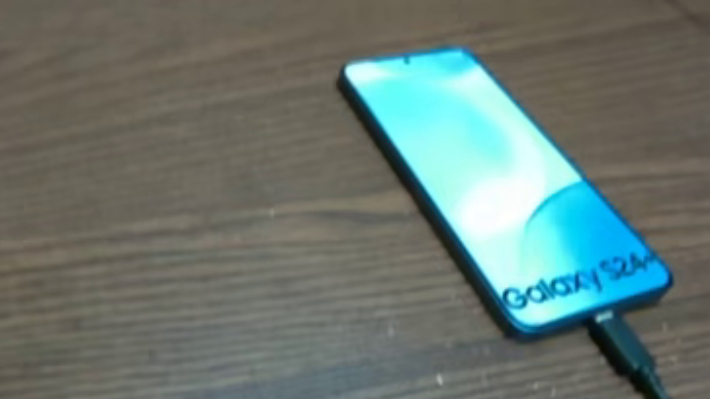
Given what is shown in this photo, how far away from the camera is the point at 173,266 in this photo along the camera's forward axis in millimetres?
220

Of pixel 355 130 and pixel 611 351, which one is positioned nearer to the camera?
pixel 611 351

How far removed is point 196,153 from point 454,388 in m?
0.137

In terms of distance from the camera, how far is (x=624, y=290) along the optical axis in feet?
0.804

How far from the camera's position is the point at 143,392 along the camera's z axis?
18.6 centimetres

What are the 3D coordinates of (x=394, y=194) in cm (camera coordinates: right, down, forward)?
(1.5, -0.2, 26.8)

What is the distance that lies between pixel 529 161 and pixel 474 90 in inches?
1.91

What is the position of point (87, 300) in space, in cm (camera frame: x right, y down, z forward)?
(-9.0, 3.4, 20.3)

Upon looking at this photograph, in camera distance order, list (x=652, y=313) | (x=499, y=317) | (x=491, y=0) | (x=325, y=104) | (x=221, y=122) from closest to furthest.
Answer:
(x=499, y=317) → (x=652, y=313) → (x=221, y=122) → (x=325, y=104) → (x=491, y=0)

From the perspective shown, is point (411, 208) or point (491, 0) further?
point (491, 0)

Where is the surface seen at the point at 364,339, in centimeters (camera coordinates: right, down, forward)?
(0.3, 4.8, 21.7)

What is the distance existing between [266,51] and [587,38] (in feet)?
0.636

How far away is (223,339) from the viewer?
0.672ft

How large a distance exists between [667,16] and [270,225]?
32.2 centimetres

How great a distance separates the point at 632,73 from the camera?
373mm

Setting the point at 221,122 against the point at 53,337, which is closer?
the point at 53,337

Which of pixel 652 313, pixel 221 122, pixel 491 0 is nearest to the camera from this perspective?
pixel 652 313

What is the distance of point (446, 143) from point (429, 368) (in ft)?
0.356

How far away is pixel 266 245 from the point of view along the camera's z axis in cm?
23.6

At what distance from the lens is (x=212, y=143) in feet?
0.880

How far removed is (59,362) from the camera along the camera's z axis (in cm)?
18.6

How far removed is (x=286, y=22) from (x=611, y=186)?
0.595ft

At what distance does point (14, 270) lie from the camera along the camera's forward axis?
20.5 centimetres
